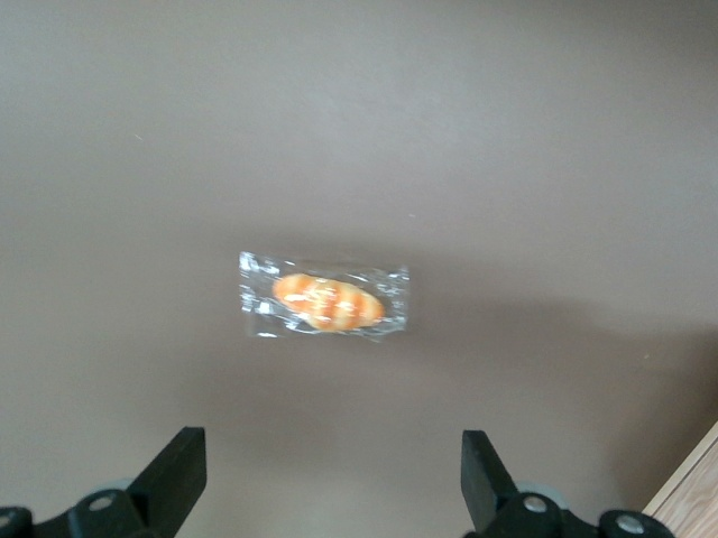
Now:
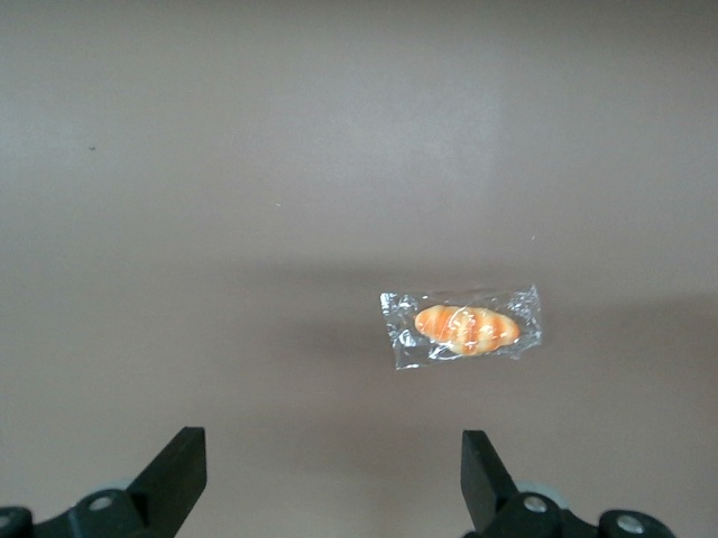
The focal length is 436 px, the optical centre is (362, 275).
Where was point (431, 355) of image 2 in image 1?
[288, 326]
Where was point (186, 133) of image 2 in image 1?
[31, 32]
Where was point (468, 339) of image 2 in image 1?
[325, 313]
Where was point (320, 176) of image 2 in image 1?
[187, 111]
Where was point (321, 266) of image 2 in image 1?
[180, 213]
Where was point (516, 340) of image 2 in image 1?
[377, 322]
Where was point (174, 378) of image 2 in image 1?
[3, 315]
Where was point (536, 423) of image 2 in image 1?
[393, 410]
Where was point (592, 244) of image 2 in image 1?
[471, 232]
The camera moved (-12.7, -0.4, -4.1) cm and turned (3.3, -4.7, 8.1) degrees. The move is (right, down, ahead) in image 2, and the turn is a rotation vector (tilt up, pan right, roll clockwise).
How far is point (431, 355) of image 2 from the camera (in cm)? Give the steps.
In image 1: (288, 326)
Lens distortion: small
Corrected for the turn = (288, 326) rotated by (-3.3, 4.7, -8.1) degrees = (333, 358)
Disparity in x = 333 - 431 = -98 px
Pixels from centre = 333 - 362 = -29 px
Depth = (focal length · move right - pixels from centre · move ahead) / disparity = (436 · (-12.7) - (-29) · (-4.1)) / (-98) = (-5537.2 - 118.9) / (-98) = -5656.1 / (-98) = 57.7 cm
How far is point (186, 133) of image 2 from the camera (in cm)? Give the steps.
In image 1: (31, 32)
Lens distortion: small
Corrected for the turn = (31, 32) rotated by (-3.3, 4.7, -8.1) degrees = (66, 119)
Disparity in x = 66 - 186 = -120 px
Pixels from centre = 66 - 362 = -296 px
Depth = (focal length · move right - pixels from centre · move ahead) / disparity = (436 · (-12.7) - (-296) · (-4.1)) / (-120) = (-5537.2 - 1213.6) / (-120) = -6750.8 / (-120) = 56.3 cm
